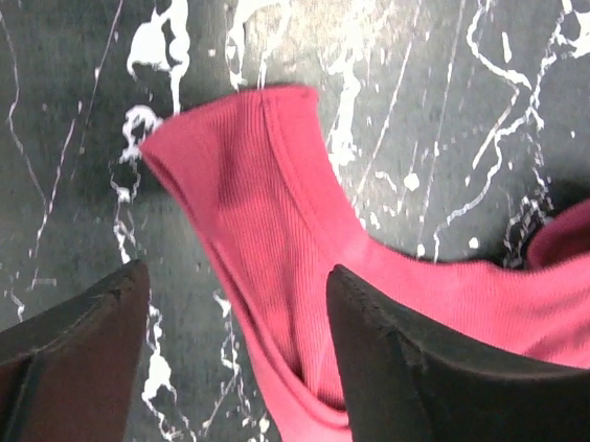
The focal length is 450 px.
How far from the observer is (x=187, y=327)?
0.215 metres

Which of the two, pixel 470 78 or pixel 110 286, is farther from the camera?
pixel 470 78

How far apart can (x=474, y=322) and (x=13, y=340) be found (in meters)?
0.212

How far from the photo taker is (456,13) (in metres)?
0.182

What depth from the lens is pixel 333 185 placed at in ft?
0.644

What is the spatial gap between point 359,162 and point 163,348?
5.05 inches

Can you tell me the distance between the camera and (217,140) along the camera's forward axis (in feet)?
0.579

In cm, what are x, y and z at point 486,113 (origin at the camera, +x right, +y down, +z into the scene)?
(8.1, -4.6, 20.2)

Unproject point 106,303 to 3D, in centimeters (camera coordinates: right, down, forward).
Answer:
(-4.4, 1.9, 10.1)

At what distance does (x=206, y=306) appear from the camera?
21.2 cm

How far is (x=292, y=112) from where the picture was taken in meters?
0.178

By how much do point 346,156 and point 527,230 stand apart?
0.336 feet

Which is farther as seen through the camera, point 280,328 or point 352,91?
point 280,328

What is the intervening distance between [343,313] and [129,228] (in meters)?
0.106

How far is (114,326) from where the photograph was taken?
0.107m

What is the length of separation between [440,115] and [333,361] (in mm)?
124

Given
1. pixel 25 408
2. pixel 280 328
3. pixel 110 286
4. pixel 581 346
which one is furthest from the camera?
pixel 581 346

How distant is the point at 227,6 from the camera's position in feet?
0.533

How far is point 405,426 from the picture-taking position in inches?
3.23

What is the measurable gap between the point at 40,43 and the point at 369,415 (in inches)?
6.33

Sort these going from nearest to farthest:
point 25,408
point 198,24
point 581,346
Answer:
point 25,408, point 198,24, point 581,346

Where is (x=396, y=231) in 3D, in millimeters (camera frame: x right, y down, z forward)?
(47, 5, 217)
